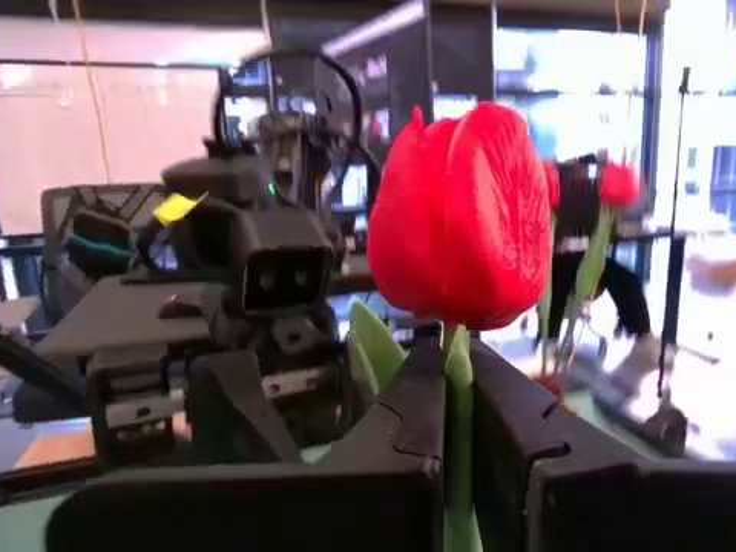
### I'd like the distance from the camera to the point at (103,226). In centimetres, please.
About 195 cm from the camera.

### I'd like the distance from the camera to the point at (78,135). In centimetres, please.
About 287 cm from the camera.

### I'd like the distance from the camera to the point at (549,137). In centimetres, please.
About 381 cm from the camera.

